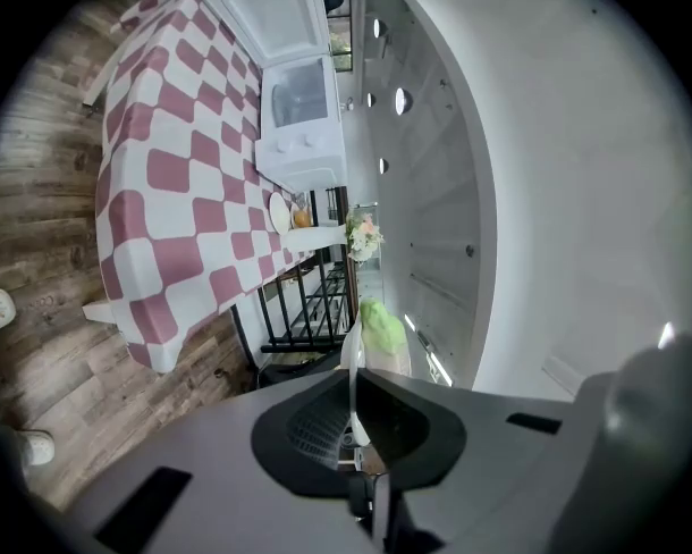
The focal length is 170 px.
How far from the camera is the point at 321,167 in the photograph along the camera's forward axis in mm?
451

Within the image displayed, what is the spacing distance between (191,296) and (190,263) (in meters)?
0.052

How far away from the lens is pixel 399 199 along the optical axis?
5.070 m

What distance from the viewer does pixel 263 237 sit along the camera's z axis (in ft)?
1.528

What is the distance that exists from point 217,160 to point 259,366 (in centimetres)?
156.5

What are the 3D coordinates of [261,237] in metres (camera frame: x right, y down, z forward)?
(-0.239, -0.112, 0.452)

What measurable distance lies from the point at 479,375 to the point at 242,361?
2250mm

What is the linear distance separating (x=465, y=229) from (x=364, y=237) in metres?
3.178

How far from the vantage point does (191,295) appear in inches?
8.37

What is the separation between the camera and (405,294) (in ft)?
19.905

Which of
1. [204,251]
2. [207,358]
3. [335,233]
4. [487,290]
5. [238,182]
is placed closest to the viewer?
[204,251]

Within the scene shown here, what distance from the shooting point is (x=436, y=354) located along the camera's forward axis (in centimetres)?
379.4

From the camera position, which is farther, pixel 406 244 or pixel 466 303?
pixel 406 244

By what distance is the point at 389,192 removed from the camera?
5.033 m

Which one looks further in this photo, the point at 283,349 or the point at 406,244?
the point at 406,244

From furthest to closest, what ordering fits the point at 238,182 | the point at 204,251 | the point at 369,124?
the point at 369,124, the point at 238,182, the point at 204,251

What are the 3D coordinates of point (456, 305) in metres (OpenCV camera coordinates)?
(2.380, 0.611, 3.279)

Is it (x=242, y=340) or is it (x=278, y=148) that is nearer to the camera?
(x=278, y=148)

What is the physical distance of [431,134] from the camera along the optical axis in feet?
9.995

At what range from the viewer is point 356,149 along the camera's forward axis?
15.799ft

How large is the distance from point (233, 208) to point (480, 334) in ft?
6.307

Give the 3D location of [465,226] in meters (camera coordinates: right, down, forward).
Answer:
(2.233, -0.962, 2.769)

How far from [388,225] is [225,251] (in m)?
5.577
